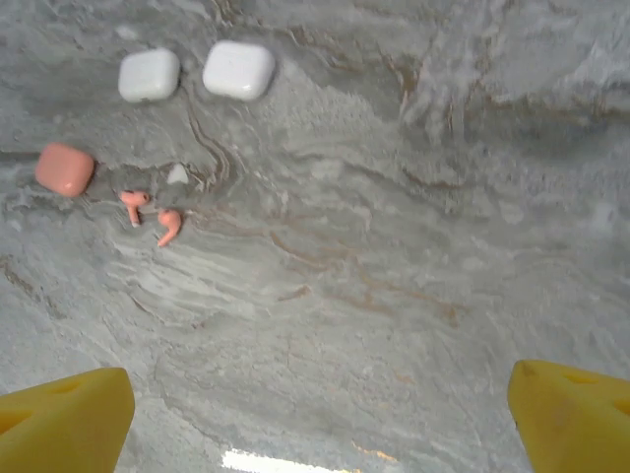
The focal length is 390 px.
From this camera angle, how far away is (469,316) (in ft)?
0.748

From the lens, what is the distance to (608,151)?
0.718ft

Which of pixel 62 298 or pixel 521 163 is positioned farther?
pixel 62 298

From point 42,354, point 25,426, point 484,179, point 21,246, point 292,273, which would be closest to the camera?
point 25,426

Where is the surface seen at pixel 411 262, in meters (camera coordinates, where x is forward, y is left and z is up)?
(0.246, -0.061, -0.016)

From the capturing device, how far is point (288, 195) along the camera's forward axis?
0.935ft

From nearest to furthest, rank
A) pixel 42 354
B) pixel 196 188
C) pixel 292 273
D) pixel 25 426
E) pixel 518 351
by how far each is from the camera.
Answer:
pixel 25 426, pixel 518 351, pixel 292 273, pixel 196 188, pixel 42 354

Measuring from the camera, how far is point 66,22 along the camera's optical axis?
0.422 metres

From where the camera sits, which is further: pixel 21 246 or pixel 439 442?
pixel 21 246

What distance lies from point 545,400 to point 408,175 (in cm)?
19.3

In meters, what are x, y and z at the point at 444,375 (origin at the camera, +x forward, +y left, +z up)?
(0.227, -0.076, -0.082)

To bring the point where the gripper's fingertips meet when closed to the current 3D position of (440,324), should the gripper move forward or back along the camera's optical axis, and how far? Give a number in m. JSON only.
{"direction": "forward", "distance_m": 0.139}

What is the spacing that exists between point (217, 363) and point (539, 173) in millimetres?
249

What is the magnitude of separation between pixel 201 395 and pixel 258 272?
3.89 inches

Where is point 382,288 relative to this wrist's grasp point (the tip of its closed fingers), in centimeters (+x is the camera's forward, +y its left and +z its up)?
(15.6, -4.2, 0.2)

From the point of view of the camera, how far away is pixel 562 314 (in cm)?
21.2

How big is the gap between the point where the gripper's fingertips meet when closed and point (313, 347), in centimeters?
16.8

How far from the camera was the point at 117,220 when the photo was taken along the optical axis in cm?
33.9

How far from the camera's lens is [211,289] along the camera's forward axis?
0.293 metres

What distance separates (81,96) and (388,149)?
0.326 m

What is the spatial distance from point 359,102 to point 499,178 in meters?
0.111

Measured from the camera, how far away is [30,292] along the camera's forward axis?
0.361 m

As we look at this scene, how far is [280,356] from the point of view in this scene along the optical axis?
0.264 metres

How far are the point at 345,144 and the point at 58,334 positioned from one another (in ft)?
0.983

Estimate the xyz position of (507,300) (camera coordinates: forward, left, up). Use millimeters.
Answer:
(223, -111, -37)

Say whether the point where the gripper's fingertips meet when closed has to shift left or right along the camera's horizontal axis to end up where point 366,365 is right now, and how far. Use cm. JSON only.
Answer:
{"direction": "right", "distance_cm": 3.1}

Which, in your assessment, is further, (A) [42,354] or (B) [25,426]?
(A) [42,354]
